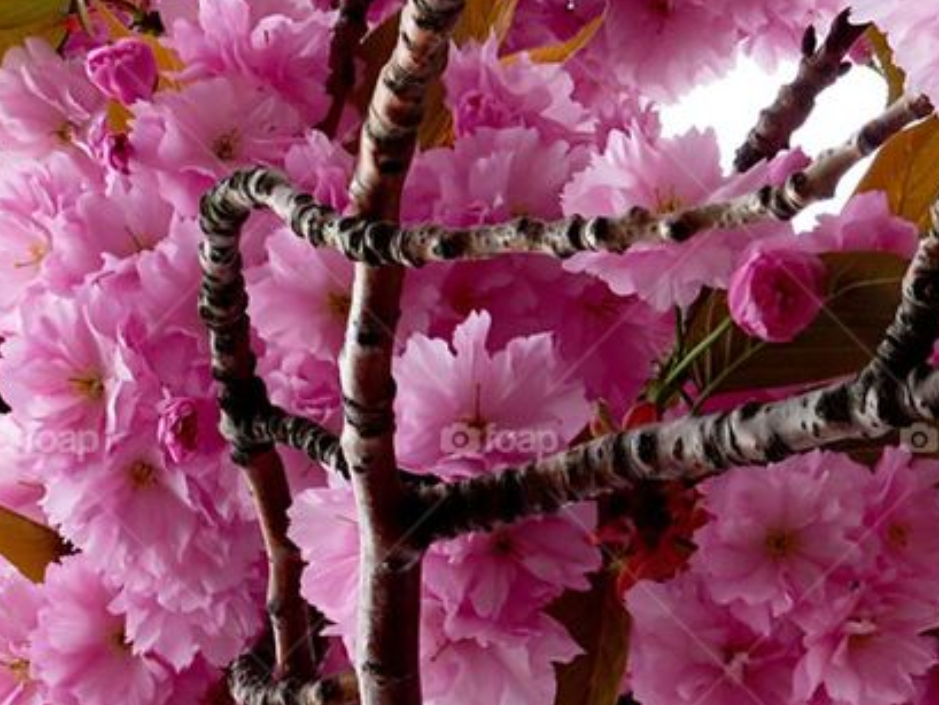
What distance is the tree branch at pixel x=492, y=237 from the camera at?
[A] 81.6cm
[B] 17.2cm
[C] 48.6cm
[D] 28.9cm
Answer:
[A]
